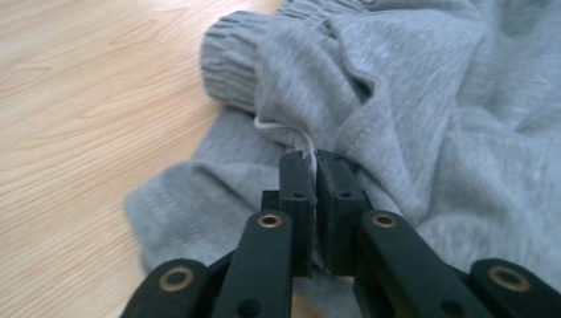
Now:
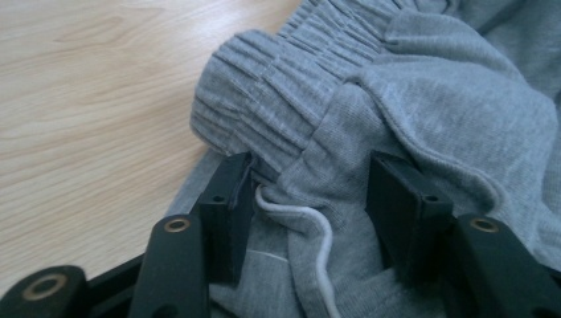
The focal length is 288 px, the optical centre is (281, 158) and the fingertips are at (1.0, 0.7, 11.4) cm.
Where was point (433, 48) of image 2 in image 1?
[405, 1]
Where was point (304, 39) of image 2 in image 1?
[297, 9]
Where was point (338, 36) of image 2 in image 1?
[326, 3]
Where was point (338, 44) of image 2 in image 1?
[325, 10]
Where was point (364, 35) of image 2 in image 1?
[350, 0]
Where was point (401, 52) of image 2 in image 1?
[378, 9]
